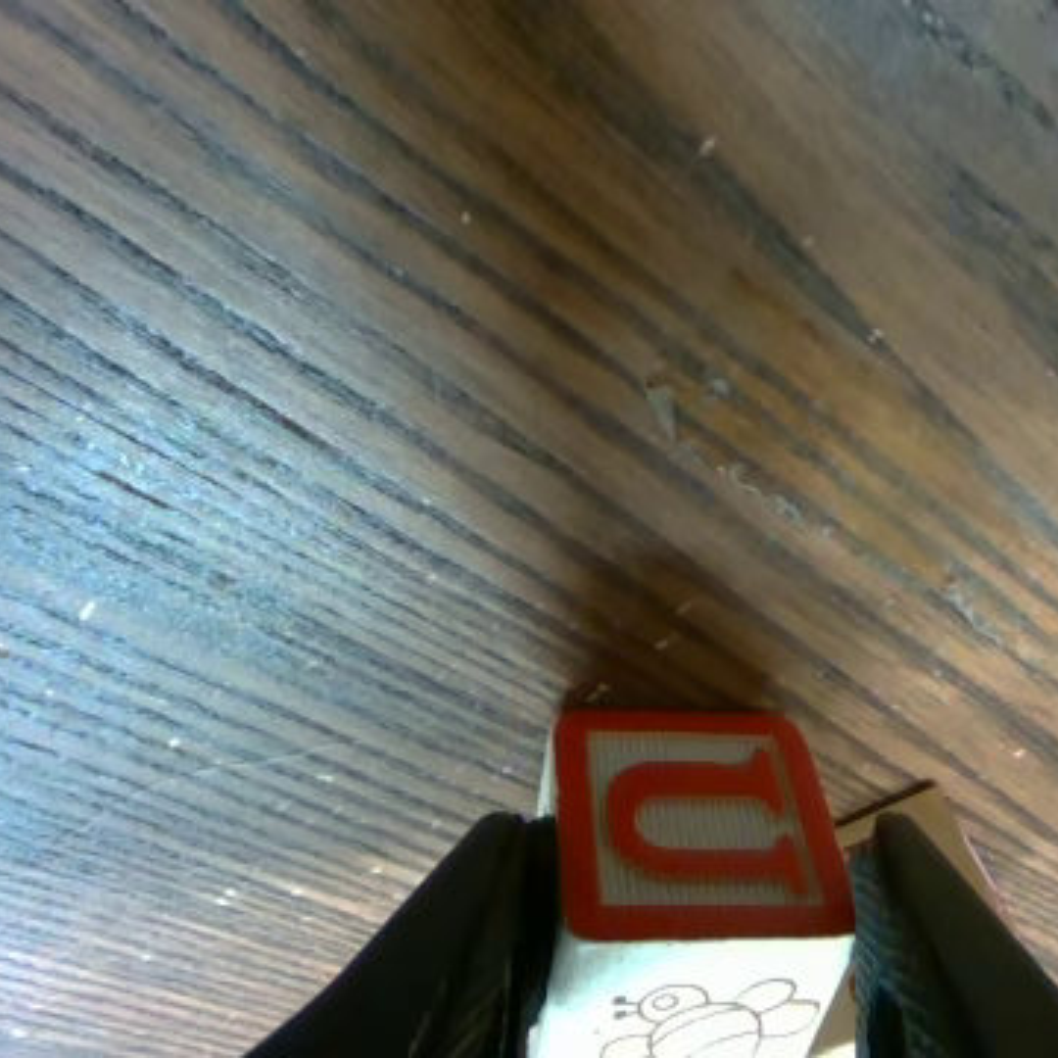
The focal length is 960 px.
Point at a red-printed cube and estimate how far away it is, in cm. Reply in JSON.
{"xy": [697, 839], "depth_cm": 9.3}
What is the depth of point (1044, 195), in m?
0.085
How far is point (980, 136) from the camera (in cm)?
8.1
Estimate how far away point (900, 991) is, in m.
0.074
